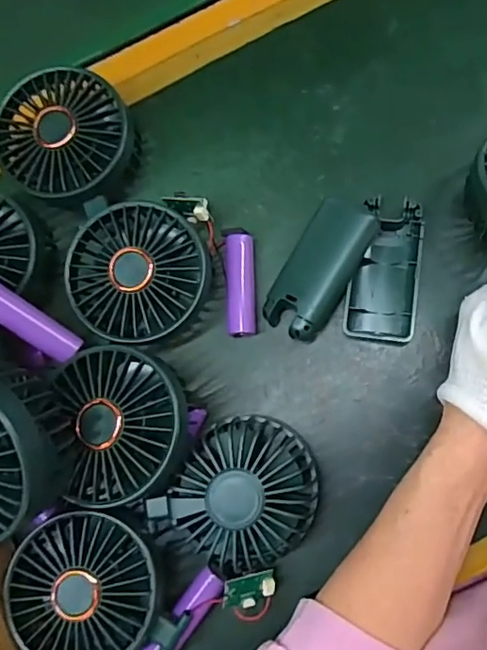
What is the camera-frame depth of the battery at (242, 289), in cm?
35.4
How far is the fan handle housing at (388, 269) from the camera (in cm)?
35.2
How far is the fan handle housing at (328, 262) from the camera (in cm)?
34.9
